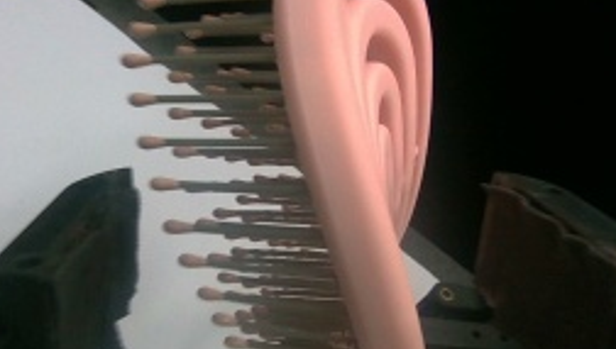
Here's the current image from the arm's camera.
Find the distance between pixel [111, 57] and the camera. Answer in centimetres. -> It's roughly 42.3 centimetres from the lens.
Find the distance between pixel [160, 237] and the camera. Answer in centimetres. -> It's roughly 33.2 centimetres from the lens.
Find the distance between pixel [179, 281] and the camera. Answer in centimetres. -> It's roughly 31.8 centimetres from the lens.
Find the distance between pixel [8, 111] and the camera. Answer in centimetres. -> It's roughly 33.4 centimetres from the lens.
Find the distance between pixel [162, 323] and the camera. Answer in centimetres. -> It's roughly 29.4 centimetres from the lens.
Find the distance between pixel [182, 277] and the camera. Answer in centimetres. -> It's roughly 32.2 centimetres from the lens.
